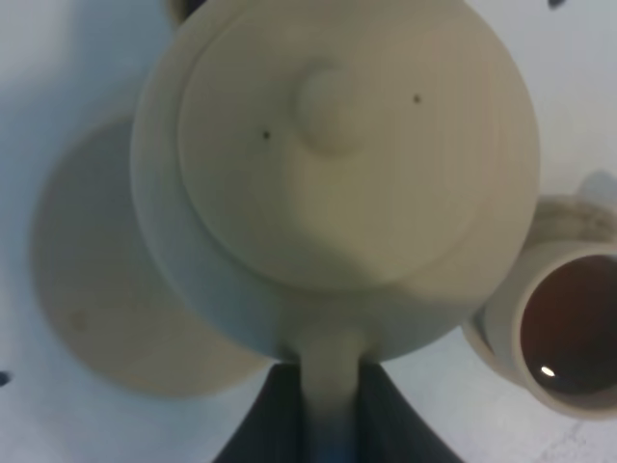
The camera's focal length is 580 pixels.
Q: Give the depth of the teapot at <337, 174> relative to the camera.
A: ~104 mm.
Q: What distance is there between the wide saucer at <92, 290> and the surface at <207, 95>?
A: ~143 mm.
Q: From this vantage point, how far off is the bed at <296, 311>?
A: Bed not found.
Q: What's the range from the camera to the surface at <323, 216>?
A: ~104 mm.
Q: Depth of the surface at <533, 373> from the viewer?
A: ~208 mm.
